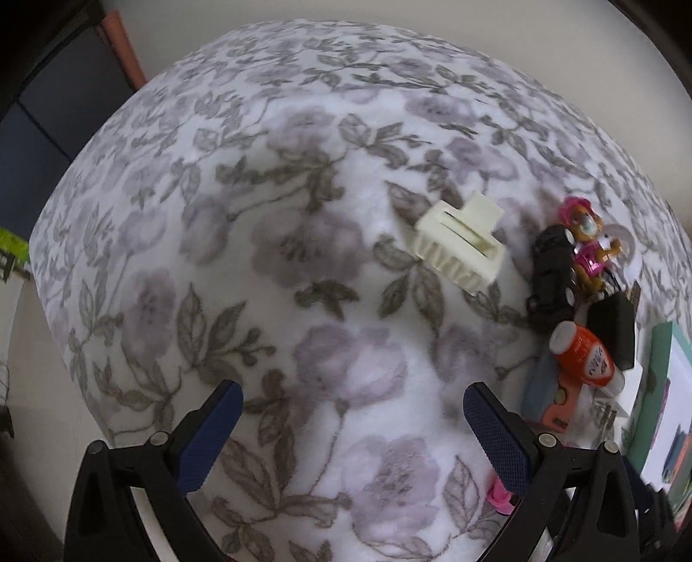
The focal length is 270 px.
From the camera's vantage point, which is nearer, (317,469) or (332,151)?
(317,469)

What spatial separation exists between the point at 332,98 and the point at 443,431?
283 millimetres

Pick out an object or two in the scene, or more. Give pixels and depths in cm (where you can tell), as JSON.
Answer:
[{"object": "cream clip", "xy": [461, 244], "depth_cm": 12.9}, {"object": "bottle", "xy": [584, 355]}]

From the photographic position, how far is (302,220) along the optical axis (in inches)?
6.50

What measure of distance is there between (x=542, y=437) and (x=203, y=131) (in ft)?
1.09

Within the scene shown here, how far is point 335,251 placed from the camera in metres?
0.16

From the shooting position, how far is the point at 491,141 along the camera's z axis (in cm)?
18.6

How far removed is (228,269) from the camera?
0.16 metres

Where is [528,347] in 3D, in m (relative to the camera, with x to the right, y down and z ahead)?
(0.115, 0.028, 0.142)

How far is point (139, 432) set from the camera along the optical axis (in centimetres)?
13.0

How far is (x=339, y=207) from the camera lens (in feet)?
0.55

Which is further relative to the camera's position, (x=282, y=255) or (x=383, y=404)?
(x=282, y=255)

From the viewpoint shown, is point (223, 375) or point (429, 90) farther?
point (429, 90)

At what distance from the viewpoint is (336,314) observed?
14.9 cm

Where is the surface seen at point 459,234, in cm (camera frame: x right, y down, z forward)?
(6.1, -3.9, 13.5)

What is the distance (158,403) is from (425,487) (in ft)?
0.58

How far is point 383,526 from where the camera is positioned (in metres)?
0.12

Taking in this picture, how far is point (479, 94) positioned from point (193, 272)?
341 mm
